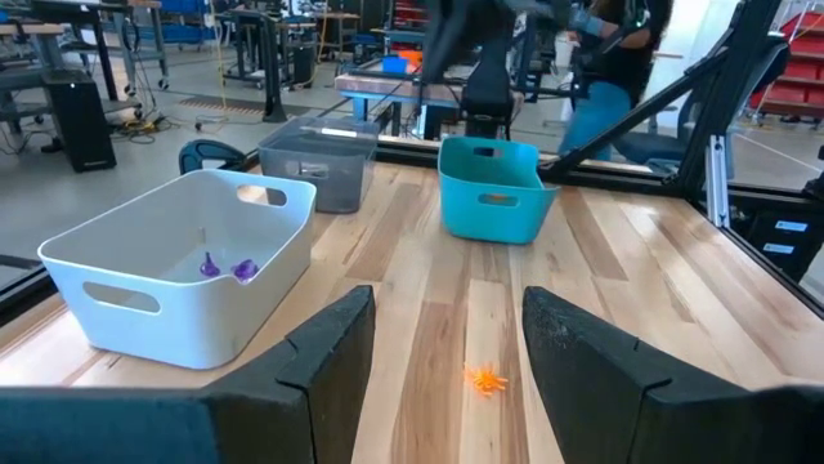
Query: In tool terms, how much left/right and up/down until the tool tip points at the orange spider at pixel <487, 382>? Round it.
Result: Right: 4 cm and down: 16 cm.
Query: How far ahead of your fingertips is the orange spider at pixel <487, 382>, counting only the way the gripper faces? Round it.
Result: About 17 cm.
Query: remaining end effector advance to the grey bin at pixel <301, 155>? Round it.
Result: About 42 cm.
Query: Teleop here — fingers closer to the white bin at pixel <159, 313> or the teal bin at pixel <496, 197>?
Result: The white bin.
